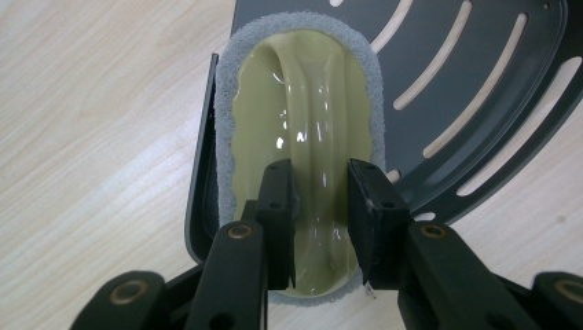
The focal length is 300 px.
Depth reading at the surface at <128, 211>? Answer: 8.1 in
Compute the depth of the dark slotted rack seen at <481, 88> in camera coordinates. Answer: 8.2 in
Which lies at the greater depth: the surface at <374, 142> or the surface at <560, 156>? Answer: the surface at <560, 156>
